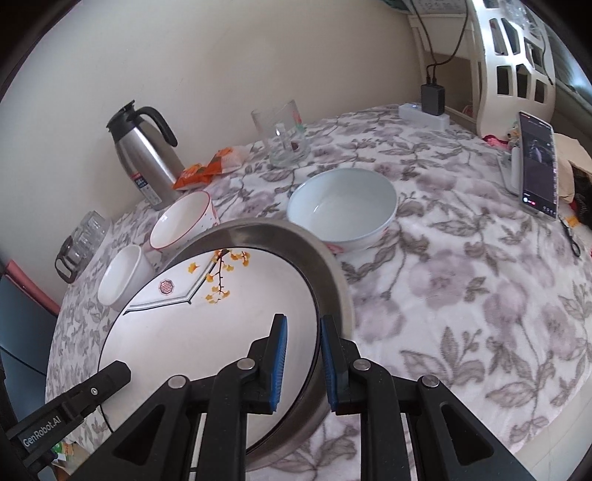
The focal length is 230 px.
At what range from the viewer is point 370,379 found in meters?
0.066

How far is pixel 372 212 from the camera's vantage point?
0.759 feet

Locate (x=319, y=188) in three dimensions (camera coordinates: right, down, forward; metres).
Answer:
(0.022, -0.085, 0.256)

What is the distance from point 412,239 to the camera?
22.3 cm

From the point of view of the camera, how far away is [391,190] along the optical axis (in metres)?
0.212

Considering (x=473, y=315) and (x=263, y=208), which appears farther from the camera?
(x=263, y=208)

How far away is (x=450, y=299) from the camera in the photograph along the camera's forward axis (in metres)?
0.175

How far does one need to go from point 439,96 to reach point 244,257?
0.465 metres

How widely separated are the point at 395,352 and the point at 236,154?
453 mm

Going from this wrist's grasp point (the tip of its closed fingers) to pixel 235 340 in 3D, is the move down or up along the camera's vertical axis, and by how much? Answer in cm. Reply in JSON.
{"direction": "down", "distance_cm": 2.1}

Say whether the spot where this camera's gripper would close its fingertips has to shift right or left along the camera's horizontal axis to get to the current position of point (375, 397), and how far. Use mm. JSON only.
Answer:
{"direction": "right", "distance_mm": 22}

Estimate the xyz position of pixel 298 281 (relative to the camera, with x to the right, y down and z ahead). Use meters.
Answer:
(-0.001, 0.014, 0.152)

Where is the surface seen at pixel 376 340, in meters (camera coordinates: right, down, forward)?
(0.066, 0.069, 0.179)

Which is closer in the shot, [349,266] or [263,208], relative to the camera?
[349,266]

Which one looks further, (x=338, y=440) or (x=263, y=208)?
(x=263, y=208)

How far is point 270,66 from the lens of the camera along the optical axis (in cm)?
40.2

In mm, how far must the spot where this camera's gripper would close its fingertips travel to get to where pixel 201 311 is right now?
94

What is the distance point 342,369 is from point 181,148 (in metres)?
0.660

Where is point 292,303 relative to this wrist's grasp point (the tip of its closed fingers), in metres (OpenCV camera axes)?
(-0.006, -0.008, 0.018)

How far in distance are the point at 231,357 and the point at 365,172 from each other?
0.228 metres

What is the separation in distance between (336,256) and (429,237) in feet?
0.353

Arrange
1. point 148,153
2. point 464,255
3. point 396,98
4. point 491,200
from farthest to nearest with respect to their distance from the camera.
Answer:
point 396,98
point 148,153
point 491,200
point 464,255

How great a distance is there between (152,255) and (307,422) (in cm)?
39.7

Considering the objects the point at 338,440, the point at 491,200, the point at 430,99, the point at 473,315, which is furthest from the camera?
the point at 430,99

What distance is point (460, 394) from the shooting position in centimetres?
12.6

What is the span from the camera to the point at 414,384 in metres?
0.066

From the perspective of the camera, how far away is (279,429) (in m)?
0.103
